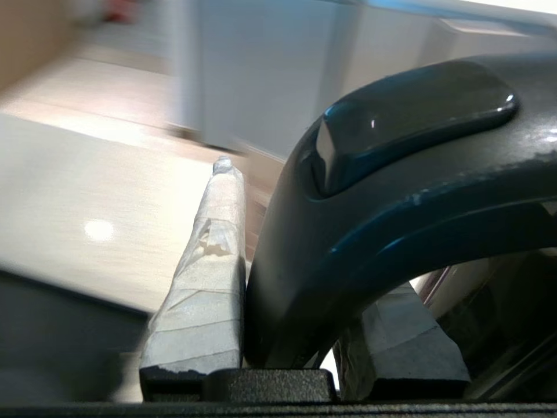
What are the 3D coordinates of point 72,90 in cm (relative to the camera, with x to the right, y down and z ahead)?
(-128.0, -73.8, 219.7)

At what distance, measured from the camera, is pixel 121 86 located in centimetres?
227.4

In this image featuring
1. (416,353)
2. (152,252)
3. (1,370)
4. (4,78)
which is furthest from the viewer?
(4,78)

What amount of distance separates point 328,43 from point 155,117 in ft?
3.854

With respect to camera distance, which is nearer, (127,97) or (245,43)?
(245,43)

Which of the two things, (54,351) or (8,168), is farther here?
(8,168)

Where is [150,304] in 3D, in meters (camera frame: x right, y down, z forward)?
(-0.116, 0.086, 0.326)

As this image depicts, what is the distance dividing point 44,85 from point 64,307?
2446 mm

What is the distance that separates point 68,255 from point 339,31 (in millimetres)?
1193

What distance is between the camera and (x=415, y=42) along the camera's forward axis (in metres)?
1.288

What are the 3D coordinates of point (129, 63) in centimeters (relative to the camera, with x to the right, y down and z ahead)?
(-102.9, -100.2, 247.5)

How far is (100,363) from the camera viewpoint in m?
0.283

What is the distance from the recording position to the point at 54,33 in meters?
2.348

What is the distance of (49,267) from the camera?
1.101 feet

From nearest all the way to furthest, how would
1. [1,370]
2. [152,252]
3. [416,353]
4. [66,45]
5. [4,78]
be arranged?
[416,353] → [1,370] → [152,252] → [4,78] → [66,45]

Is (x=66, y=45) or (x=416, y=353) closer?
(x=416, y=353)

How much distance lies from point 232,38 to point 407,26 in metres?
0.599

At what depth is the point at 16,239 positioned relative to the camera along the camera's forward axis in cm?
35.3

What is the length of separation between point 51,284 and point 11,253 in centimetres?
5.9

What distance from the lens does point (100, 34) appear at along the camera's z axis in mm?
2725

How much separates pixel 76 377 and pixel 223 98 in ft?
4.539

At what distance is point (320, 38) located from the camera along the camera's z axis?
1292mm

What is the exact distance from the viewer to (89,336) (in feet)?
0.973
